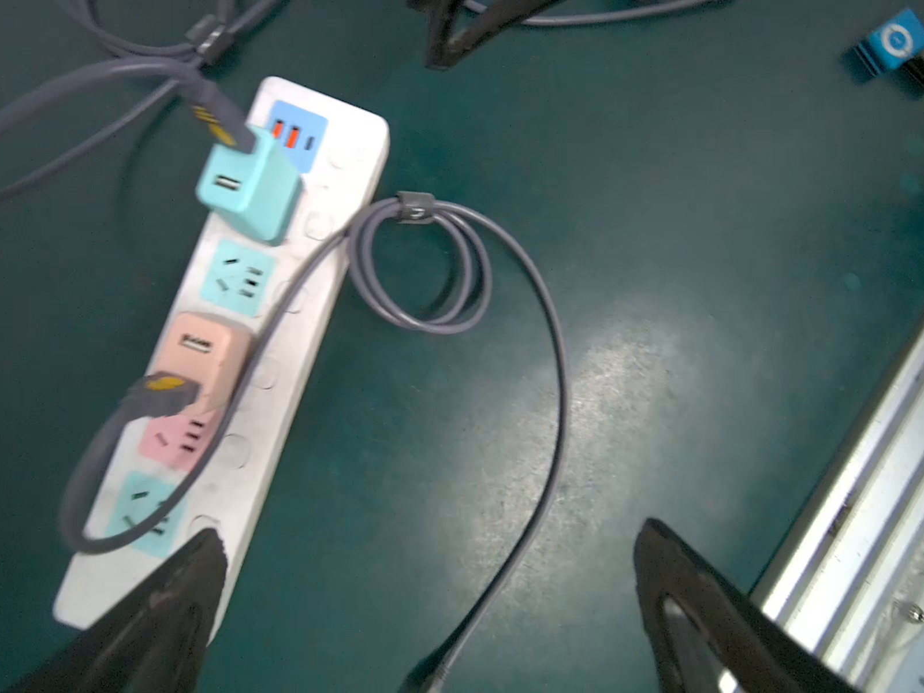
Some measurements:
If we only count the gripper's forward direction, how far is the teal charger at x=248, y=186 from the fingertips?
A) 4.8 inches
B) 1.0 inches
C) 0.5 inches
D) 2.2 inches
A
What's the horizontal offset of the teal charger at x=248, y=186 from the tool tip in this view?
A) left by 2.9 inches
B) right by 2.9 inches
A
